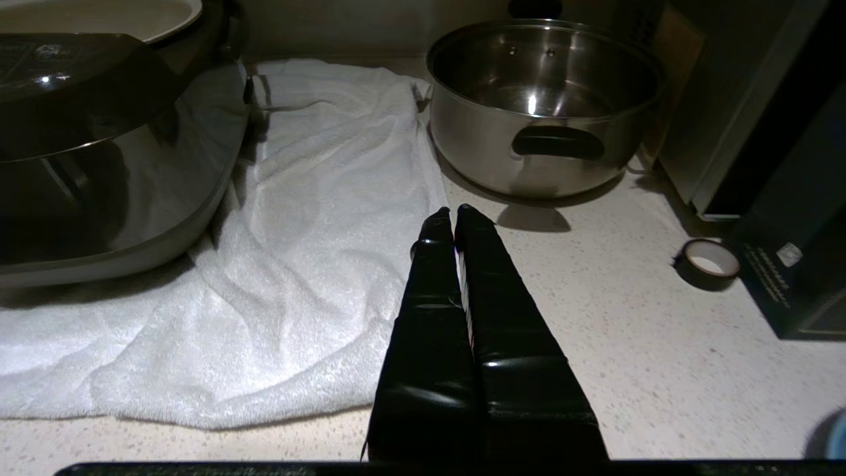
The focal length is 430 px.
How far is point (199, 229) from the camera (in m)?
0.386
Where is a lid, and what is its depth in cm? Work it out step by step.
Location: (86, 83)
Endpoints: (90, 34), (90, 143)
Apparent span = 143 - 34 = 109 px
Real span ≈ 7.2 cm
Depth = focal length × real span / apparent span = 430 × 7.2 / 109 = 28.4 cm
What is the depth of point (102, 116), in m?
0.275
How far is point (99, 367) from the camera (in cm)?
32.2
